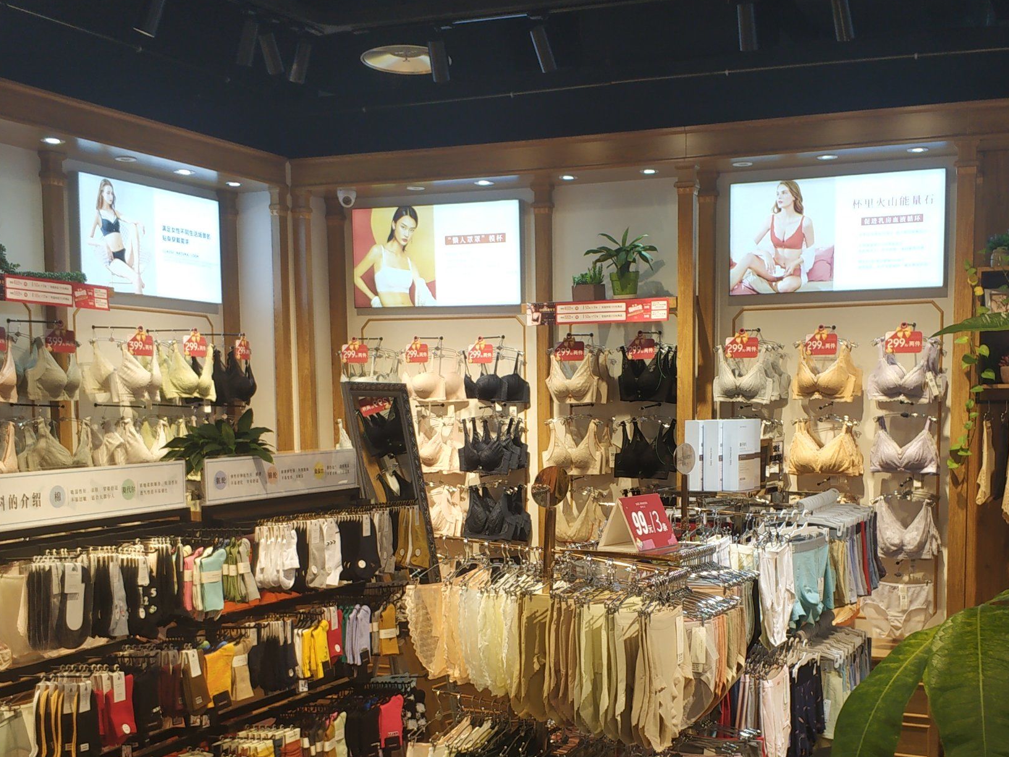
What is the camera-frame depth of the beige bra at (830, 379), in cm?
572.4
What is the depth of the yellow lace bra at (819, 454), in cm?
552.1
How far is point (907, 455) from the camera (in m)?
5.480
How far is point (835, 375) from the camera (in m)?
5.654
